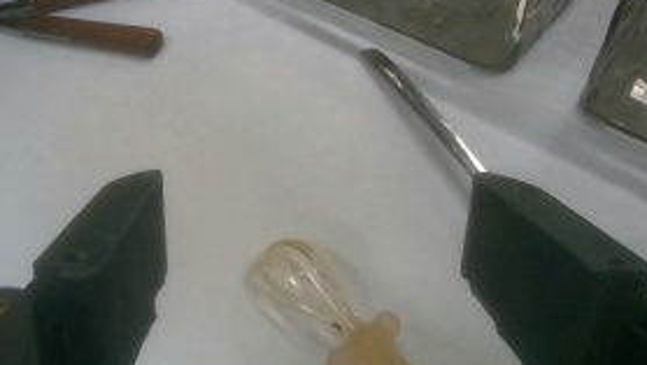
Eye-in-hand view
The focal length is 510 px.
Prompt: Is the distance from the camera to the surface at 520,289 smaller than the distance from the camera to the surface at 226,312? True or false?
Response: true

Prompt: Work out how far the surface at 82,29 is from the camera's viewpoint.
Response: about 0.271 meters

Prompt: Is the surface at 54,73 nearer than 0.12 meters to the camera or not? True or false?
Response: false

Prompt: Compare the surface at 389,359 with the surface at 233,124: which one is closer to the camera?
Response: the surface at 389,359

